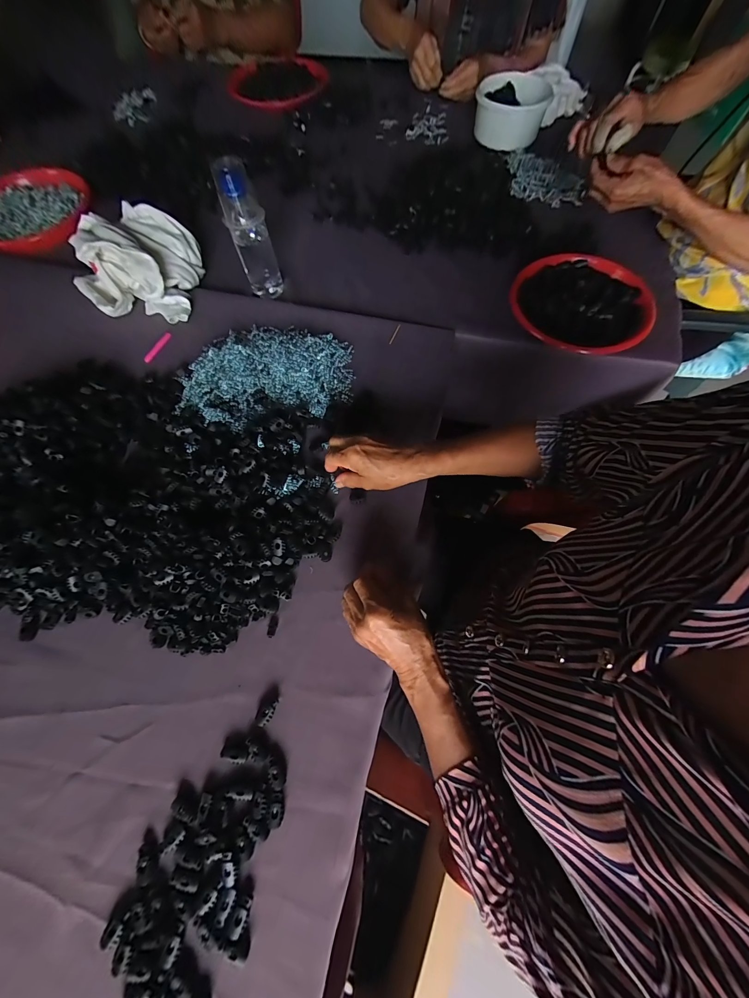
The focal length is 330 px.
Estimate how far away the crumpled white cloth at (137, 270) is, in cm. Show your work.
Opposite edges: (76, 258), (202, 258)
True size ≈ 21.3 cm
Size in the image = 202 − 76 = 126 px
Distance = focal length × true size ÷ size in the image = 330 × 21.3 ÷ 126 = 55.8 cm
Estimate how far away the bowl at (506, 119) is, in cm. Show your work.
Opposite edges: (512, 71), (512, 152)
True size ≈ 18.3 cm
Size in the image = 152 − 71 = 81 px
Distance = focal length × true size ÷ size in the image = 330 × 18.3 ÷ 81 = 74.6 cm
